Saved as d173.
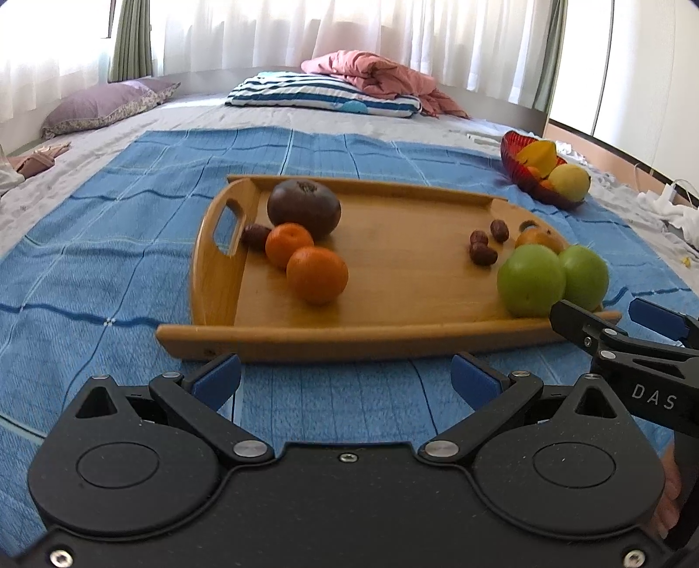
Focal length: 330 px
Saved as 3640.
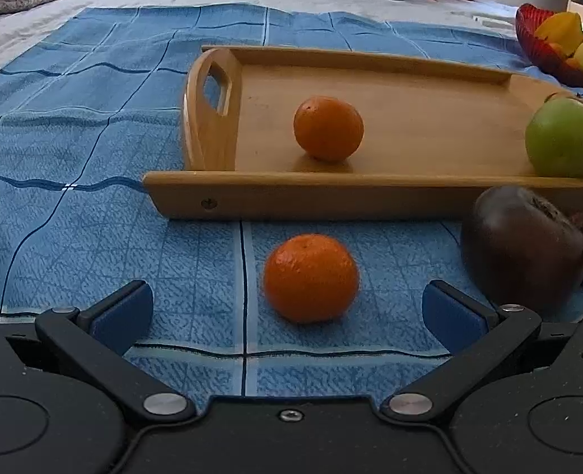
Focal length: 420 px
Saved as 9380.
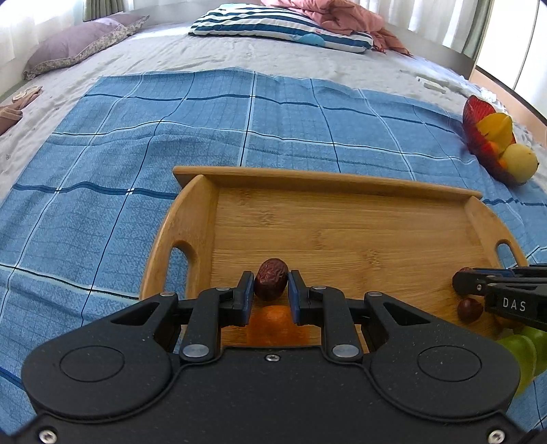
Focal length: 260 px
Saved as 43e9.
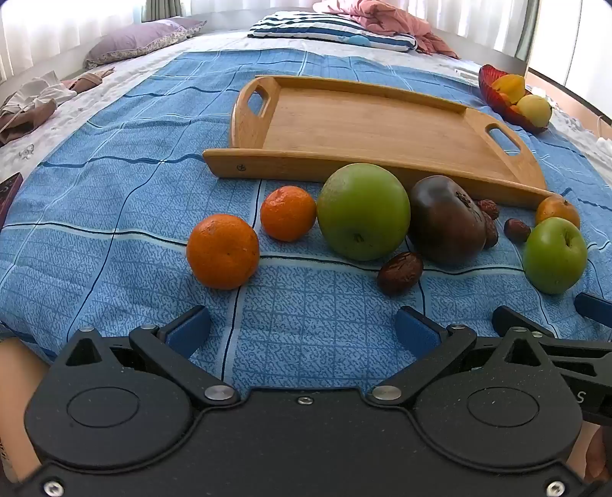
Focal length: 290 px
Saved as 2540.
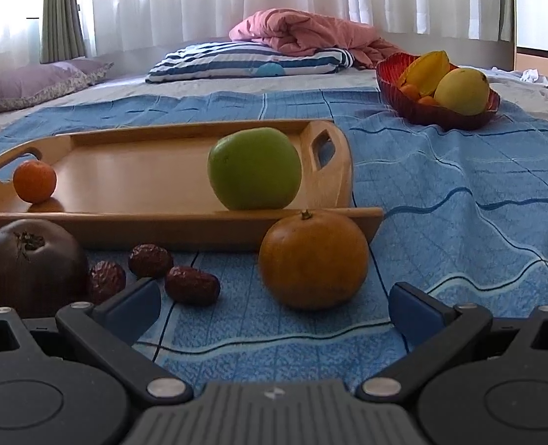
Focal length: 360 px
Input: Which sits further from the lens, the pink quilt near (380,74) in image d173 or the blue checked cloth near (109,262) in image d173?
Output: pink quilt
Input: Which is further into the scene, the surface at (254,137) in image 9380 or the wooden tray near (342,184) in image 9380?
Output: surface at (254,137) in image 9380
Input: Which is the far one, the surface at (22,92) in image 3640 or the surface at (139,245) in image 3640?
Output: surface at (22,92) in image 3640
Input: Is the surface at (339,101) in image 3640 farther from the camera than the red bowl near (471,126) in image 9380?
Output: No.
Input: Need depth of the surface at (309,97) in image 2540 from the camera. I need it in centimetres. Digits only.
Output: 66.8
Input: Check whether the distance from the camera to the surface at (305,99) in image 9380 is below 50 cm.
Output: Yes.
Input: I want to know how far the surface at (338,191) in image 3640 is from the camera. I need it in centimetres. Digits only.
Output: 20.6
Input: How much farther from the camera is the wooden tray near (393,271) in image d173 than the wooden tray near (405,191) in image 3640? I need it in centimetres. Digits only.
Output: 6.7
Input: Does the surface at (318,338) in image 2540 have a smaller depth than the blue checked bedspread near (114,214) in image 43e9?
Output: Yes.
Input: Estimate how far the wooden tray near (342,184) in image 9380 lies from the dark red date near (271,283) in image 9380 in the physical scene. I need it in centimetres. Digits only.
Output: 13.4
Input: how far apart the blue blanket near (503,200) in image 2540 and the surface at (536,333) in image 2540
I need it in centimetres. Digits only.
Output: 25.4
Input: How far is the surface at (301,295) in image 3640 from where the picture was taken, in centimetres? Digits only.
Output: 15.1
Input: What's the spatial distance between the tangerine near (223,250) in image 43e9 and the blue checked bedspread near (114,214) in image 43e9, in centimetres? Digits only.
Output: 12.3
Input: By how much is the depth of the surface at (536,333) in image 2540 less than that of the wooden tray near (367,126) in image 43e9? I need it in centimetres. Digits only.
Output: 24.8
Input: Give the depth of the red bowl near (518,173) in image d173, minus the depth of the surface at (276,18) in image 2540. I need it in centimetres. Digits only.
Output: -55.2
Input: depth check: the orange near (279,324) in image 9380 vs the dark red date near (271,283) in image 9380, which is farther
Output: dark red date
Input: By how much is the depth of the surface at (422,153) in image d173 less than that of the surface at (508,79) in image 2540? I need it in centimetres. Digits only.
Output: 34.3
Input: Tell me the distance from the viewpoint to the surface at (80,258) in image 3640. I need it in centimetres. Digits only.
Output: 17.9
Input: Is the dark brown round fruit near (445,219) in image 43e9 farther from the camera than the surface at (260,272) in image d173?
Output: No.
